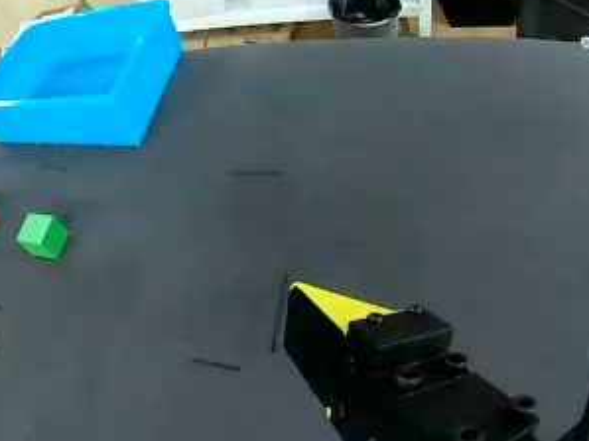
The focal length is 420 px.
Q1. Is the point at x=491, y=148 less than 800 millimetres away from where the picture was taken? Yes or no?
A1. Yes

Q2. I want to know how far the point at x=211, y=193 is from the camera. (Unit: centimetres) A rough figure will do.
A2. About 34 centimetres

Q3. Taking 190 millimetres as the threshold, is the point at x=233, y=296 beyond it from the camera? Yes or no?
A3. Yes

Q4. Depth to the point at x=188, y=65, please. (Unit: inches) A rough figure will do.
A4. About 17 inches

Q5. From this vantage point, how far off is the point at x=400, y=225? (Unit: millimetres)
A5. About 307 millimetres

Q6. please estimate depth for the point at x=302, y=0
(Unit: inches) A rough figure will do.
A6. About 56 inches

